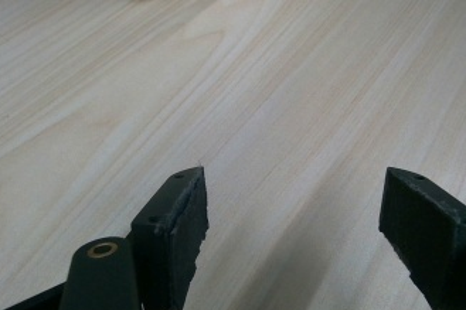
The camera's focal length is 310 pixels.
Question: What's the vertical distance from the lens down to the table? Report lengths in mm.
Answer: 129mm.

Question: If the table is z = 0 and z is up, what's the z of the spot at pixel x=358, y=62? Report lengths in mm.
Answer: 0mm.

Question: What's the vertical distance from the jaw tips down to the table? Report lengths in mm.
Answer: 25mm.

